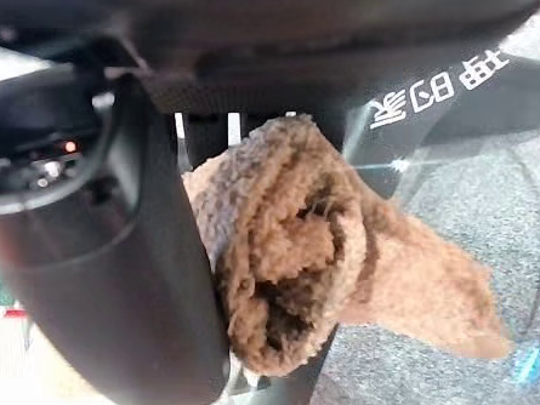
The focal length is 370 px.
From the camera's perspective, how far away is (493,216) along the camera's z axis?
0.828 ft

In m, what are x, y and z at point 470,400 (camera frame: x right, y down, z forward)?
(0.121, 0.121, 0.235)

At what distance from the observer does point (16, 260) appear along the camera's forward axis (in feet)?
0.187

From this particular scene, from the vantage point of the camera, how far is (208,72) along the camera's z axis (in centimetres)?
6.4

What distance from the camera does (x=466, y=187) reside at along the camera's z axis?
0.265 metres

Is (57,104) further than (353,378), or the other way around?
(353,378)

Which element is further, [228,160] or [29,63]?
[228,160]

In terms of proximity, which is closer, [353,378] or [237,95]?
[237,95]

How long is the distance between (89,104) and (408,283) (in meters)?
0.086

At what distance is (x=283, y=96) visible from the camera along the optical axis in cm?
8.1

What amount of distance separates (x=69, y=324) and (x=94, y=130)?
39mm

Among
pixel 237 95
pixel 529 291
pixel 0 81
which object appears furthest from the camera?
pixel 529 291

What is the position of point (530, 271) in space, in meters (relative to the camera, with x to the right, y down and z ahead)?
(0.152, 0.041, 0.234)

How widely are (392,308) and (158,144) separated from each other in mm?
71

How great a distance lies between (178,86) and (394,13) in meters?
0.040

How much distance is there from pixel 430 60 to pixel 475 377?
0.236 m

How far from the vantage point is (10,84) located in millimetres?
54

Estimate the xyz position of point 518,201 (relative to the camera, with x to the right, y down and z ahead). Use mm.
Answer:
(152, 0, 246)

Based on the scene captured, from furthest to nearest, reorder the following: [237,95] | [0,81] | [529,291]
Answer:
[529,291]
[237,95]
[0,81]

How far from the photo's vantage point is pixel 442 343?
10.0cm

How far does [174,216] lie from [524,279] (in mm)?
240

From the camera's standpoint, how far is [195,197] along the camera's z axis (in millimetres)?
89

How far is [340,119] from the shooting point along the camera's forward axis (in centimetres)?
9.6
